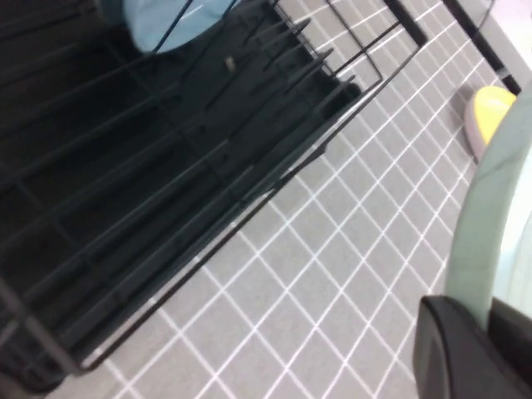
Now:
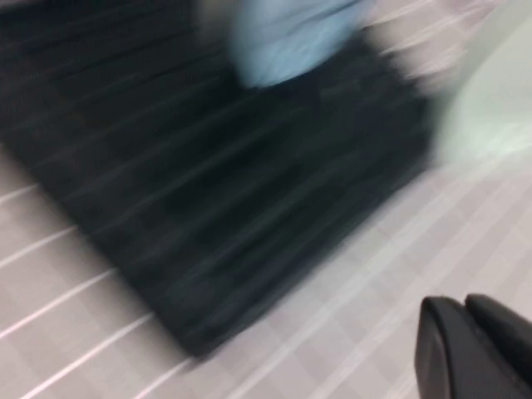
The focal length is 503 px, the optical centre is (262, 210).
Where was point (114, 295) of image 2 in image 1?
out of view
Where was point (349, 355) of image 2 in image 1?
[156, 367]
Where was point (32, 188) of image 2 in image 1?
out of view
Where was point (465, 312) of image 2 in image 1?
on the gripper
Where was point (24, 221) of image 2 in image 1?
out of view
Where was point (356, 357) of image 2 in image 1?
[164, 368]
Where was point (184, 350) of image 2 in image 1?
out of view
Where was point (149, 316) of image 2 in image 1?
out of view
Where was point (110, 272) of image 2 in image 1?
out of view
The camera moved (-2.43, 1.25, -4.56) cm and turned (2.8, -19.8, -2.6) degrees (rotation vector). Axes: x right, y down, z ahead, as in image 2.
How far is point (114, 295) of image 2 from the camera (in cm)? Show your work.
Match in image 1: out of view, so can't triangulate
Estimated depth ~ 35.1 cm
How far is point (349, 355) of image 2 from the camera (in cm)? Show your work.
Match in image 1: (156, 367)
Lens distortion: small
Corrected for the turn = (156, 367) rotated by (-2.8, 19.8, 2.6) degrees = (324, 391)
Disparity in y = 391 - 355 = 36 px
Pixels from centre = 391 - 210 = 181 px
Depth = (focal length * move down - pixels from centre * move ahead) / disparity = (503 * 1.25 - 181 * (-4.56)) / 36 = (628.75 - (-825.36)) / 36 = 1454.11 / 36 = 40.4 cm
